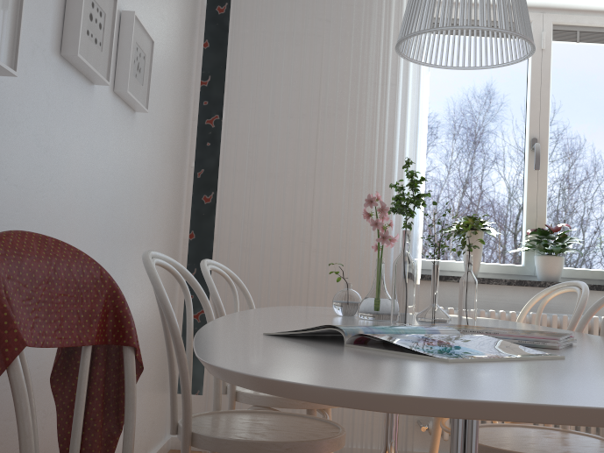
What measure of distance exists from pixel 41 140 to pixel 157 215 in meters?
1.40

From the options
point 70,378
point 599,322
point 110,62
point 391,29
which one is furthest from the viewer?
point 391,29

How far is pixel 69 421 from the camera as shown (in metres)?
1.52

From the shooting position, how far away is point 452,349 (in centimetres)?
110

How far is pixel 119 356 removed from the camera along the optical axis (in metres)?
1.58

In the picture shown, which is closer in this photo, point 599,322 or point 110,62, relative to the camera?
point 110,62

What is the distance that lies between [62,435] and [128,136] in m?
1.44

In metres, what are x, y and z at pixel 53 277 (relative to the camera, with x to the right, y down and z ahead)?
(-0.44, 0.09, 1.41)

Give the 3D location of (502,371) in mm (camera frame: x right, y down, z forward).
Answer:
(241, 174, 932)

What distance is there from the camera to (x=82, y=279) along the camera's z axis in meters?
1.49

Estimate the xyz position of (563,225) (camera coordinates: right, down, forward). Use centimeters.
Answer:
(135, 0, 398)

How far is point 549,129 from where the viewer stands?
4.20 m

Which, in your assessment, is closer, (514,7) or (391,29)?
(514,7)

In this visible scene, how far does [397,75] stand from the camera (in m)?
3.93

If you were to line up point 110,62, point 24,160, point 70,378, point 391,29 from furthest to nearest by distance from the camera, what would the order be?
point 391,29
point 110,62
point 24,160
point 70,378

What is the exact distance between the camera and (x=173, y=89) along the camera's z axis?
3.48 m

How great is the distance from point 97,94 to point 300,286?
179 centimetres

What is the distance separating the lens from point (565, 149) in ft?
13.8

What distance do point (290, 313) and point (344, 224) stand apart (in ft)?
5.58

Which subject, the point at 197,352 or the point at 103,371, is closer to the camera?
the point at 197,352

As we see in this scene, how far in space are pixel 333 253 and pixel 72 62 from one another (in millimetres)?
2028

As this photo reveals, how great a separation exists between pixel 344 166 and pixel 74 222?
1.92 meters

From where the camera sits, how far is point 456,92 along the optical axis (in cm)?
425
